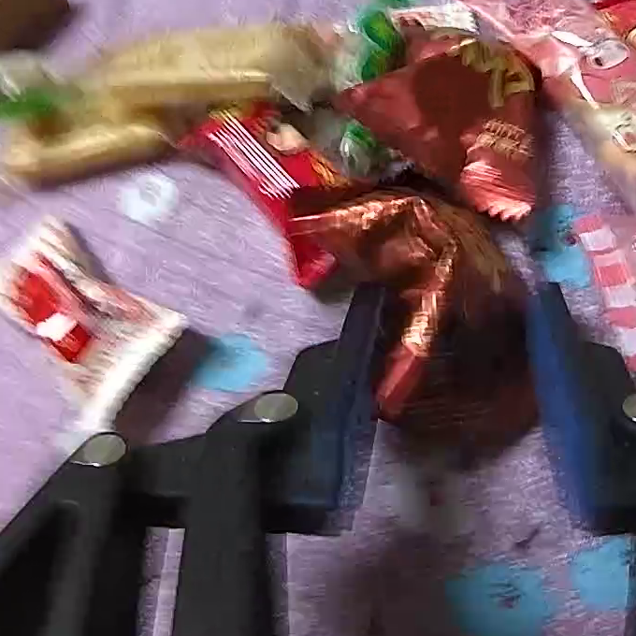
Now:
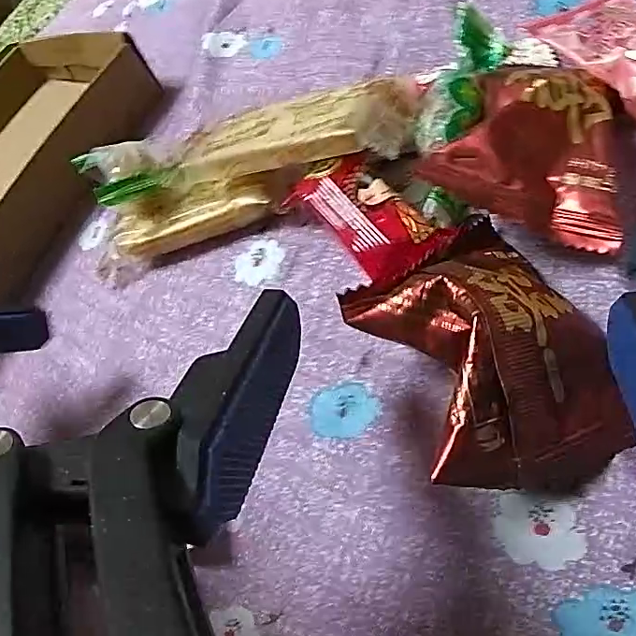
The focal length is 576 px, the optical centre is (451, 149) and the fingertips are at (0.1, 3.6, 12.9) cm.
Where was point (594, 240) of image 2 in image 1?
[500, 205]
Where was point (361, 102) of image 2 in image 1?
[276, 45]
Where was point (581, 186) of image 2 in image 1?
[496, 149]
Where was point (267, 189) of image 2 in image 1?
[164, 121]
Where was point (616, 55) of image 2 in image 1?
[543, 33]
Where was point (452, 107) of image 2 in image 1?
[367, 46]
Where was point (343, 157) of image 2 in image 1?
[252, 99]
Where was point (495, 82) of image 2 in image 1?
[420, 37]
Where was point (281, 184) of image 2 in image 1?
[179, 118]
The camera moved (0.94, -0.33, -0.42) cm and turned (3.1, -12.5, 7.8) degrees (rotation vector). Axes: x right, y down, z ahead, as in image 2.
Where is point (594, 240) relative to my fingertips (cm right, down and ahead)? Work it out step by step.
In image 1: (500, 205)
Lens distortion: too large to triangulate
Depth ≈ 13.4 cm
Right of the camera = (x − centre x) × depth ÷ focal length = (594 − 451) × 13.4 ÷ 576 = 3.3 cm
Down from the camera = (y − centre y) × depth ÷ focal length = (240 − 149) × 13.4 ÷ 576 = 2.1 cm
From the fingertips = (right, down, depth) − fingertips = (3.3, 2.1, 13.4) − (0.1, 3.6, 12.9) = (3.2, -1.5, 0.5) cm
Would closing now pinch that exact spot? maybe
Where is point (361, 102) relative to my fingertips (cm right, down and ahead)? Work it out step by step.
In image 1: (276, 45)
Lens distortion: too large to triangulate
Depth ≈ 17.5 cm
Right of the camera = (x − centre x) × depth ÷ focal length = (361 − 451) × 17.5 ÷ 576 = -2.7 cm
Down from the camera = (y − centre y) × depth ÷ focal length = (102 − 149) × 17.5 ÷ 576 = -1.4 cm
From the fingertips = (right, down, depth) − fingertips = (-2.7, -1.4, 17.5) − (0.1, 3.6, 12.9) = (-2.8, -5.0, 4.6) cm
Would closing now pinch that exact spot? no
